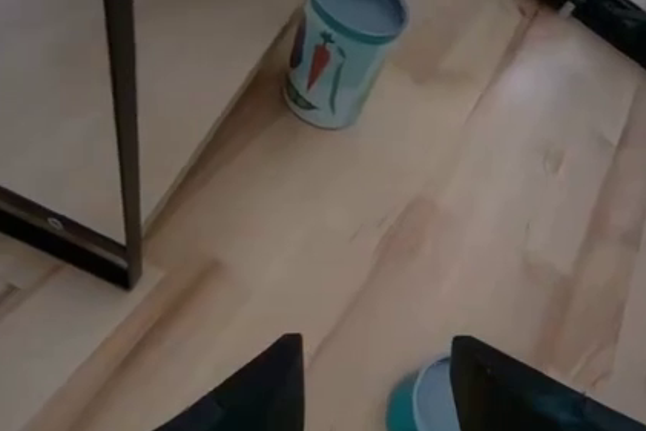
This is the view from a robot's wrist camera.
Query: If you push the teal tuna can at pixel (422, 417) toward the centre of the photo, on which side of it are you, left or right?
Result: Right
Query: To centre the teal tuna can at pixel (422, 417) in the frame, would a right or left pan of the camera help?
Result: Right
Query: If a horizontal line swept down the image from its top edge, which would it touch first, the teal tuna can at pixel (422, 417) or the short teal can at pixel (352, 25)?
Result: The short teal can
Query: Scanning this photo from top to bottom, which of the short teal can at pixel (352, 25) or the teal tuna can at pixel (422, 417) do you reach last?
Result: The teal tuna can
